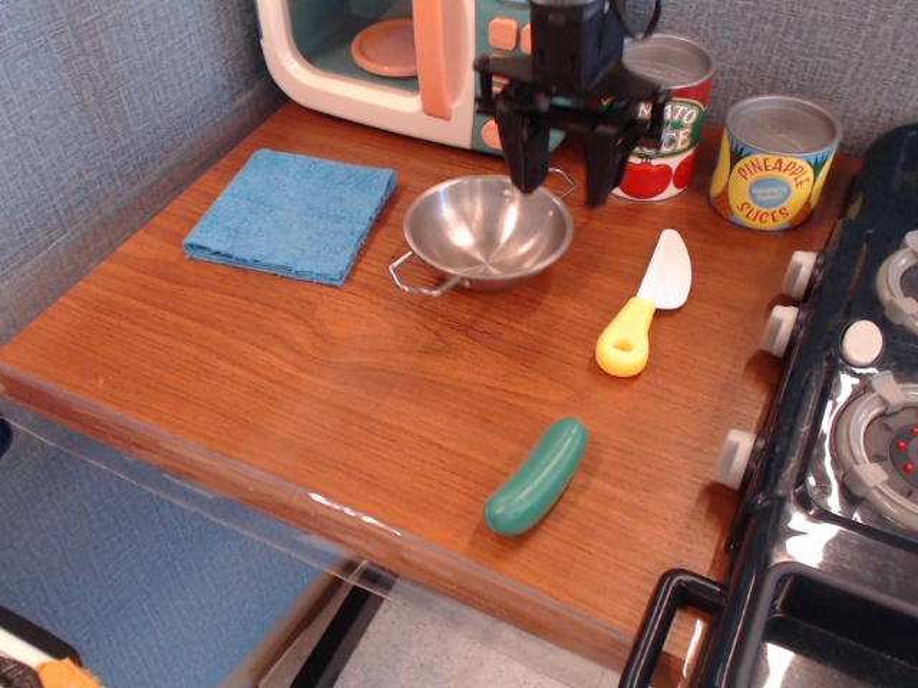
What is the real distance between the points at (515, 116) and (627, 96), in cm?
6.0
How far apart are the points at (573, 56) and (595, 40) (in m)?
0.014
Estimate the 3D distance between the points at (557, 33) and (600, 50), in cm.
2.6
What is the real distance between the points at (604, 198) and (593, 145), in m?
0.030
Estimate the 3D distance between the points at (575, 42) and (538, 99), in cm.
5.2
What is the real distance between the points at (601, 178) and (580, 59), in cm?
6.0
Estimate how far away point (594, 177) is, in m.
0.435
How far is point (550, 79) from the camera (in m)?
0.417
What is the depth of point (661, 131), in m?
0.414
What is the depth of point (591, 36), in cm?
39.9
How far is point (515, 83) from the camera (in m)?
0.446
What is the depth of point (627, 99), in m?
0.405
